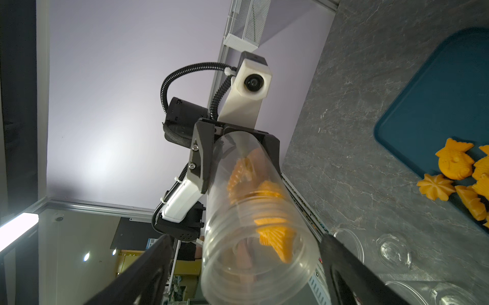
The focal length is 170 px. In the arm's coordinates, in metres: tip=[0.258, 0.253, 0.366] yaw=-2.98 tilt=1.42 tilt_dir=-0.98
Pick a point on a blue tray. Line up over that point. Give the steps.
Blue tray: at (438, 109)
Where the gripper would land: (247, 245)
Error right in the image: about 0.031 m
Error up in the image: about 0.225 m
Image right, in the arm's axes = (cos(yaw), sin(yaw)) = (cos(-2.98), sin(-2.98)) = (-0.987, -0.161)
Image up, in the arm's axes = (-sin(yaw), cos(yaw)) = (0.161, -0.987)
Move = error right * image right + error up * image up = 0.031 * (-0.987, -0.161) + 0.225 * (0.161, -0.987) = (0.006, -0.227) m
New position = tip + move = (0.258, 0.253) + (0.006, -0.227) = (0.264, 0.026) m
Distance to move = sqrt(0.006^2 + (-0.227)^2) = 0.227 m
Lined up already (within 0.02 m)? 0.227 >= 0.02, so no
